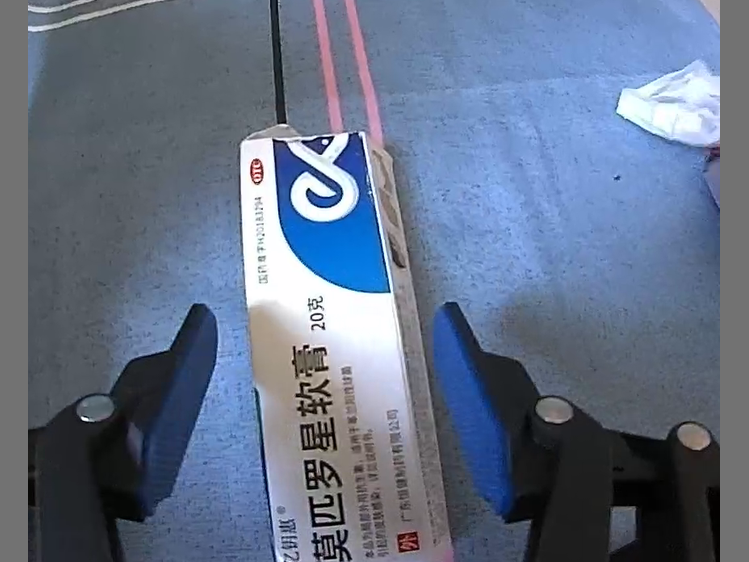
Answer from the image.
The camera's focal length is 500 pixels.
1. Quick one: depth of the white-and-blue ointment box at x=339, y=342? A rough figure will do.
Maybe 131 mm.
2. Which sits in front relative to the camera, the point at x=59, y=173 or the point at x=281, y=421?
Pretty sure it's the point at x=281, y=421.
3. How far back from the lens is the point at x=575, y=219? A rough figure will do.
Roughly 173 mm from the viewpoint.
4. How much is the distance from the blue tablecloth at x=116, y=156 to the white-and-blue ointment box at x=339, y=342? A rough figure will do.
Around 113 mm, point to point.
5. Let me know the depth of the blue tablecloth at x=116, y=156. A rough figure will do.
Somewhere near 165 mm.
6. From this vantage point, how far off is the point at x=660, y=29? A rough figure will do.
Depth: 208 mm.
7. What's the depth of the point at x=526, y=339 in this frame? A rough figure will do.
The point at x=526, y=339 sits about 158 mm away.
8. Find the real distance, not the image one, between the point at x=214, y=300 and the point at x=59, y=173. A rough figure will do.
Just about 84 mm.
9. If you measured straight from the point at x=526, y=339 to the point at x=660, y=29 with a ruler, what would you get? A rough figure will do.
The distance is about 187 mm.
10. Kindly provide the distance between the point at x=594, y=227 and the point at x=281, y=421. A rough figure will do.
The distance is about 128 mm.
